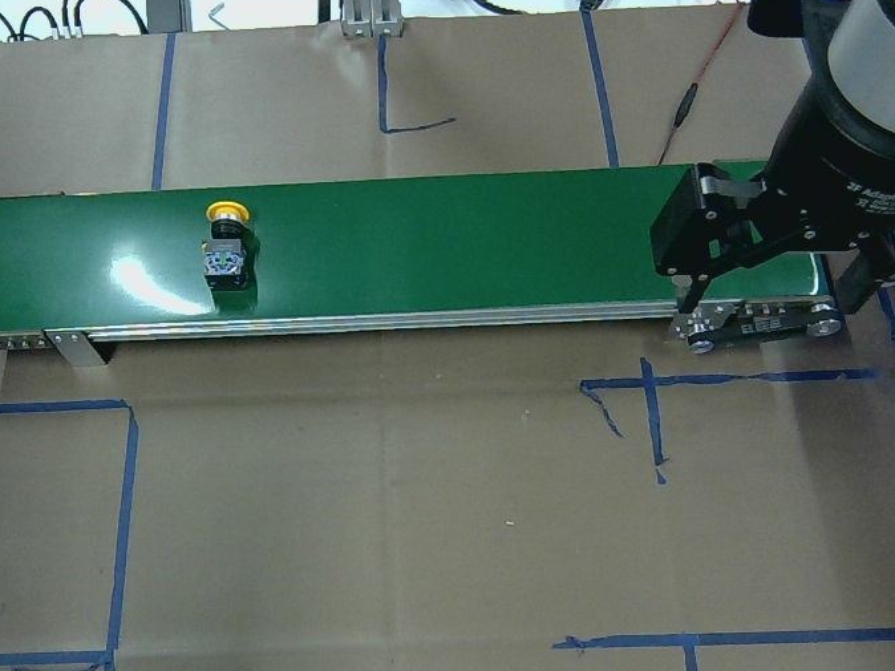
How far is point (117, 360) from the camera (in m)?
0.914
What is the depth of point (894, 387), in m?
0.863
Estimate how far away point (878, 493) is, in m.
0.825
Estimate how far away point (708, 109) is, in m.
1.000
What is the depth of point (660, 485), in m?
0.835
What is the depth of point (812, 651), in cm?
76.8
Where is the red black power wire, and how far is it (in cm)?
(685, 105), 100.1 cm
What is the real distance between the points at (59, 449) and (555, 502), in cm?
46.6
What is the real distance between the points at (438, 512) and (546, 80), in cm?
51.7
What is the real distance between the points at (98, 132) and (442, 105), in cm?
38.5
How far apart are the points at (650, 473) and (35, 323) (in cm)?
58.0
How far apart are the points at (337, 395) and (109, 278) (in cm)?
24.2
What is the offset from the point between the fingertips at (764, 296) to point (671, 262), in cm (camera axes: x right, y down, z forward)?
-7.0, -1.2, -5.2
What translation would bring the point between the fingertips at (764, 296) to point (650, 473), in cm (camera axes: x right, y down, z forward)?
2.6, 12.3, 30.2
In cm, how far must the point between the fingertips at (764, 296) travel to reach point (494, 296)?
32.9
